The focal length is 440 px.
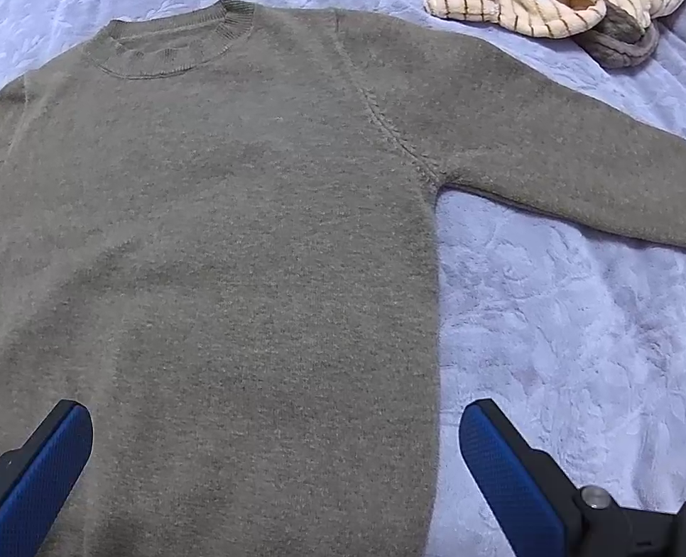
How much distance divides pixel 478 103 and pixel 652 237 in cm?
18.2

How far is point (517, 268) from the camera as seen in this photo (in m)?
0.294

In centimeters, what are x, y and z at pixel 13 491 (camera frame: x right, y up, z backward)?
(-6.3, -4.3, -6.0)

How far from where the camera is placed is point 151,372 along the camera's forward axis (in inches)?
10.61

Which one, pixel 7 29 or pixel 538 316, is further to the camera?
pixel 7 29

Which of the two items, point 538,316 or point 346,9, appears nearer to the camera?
point 538,316

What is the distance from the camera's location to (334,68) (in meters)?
0.339

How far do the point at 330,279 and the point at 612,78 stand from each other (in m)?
0.342

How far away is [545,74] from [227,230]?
0.311 metres

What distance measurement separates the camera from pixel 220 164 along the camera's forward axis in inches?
12.37

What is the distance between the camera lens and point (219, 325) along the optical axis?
0.918 feet

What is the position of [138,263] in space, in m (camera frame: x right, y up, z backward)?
(-0.146, 0.011, -0.292)

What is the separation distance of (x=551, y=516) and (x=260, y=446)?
0.220m

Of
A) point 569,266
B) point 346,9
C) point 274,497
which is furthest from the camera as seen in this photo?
point 346,9

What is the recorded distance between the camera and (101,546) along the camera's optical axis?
0.740ft

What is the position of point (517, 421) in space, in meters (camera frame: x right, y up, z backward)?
(0.117, -0.093, -0.263)

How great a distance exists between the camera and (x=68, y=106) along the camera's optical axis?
0.334 metres

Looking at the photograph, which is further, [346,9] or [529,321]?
[346,9]

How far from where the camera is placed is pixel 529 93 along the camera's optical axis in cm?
32.8

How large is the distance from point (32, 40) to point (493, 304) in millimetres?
560

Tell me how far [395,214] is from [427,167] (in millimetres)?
46

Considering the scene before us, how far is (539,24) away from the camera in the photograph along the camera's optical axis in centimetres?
34.0

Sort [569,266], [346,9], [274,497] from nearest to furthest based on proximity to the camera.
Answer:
1. [274,497]
2. [569,266]
3. [346,9]
